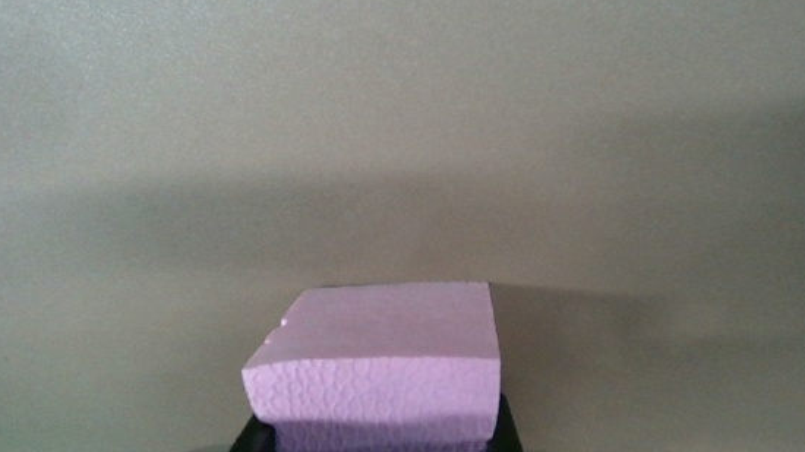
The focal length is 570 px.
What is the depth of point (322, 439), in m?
0.129
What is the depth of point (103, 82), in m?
0.179
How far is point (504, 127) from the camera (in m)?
0.168
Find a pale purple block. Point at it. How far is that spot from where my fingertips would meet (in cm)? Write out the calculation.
Where the fingertips would meet: at (386, 438), depth ≈ 16.4 cm
Pale purple block: at (373, 382), depth ≈ 12.6 cm
Ahead = object depth − fingertip depth = 12.6 − 16.4 = -3.8 cm
Right of the fingertips ≈ 0.0 cm
Down from the fingertips ≈ -2.7 cm
Straight-line distance = √(ahead² + right² + down²) = √((-3.8)² + 0.0² + (-2.7)²) = 4.7 cm
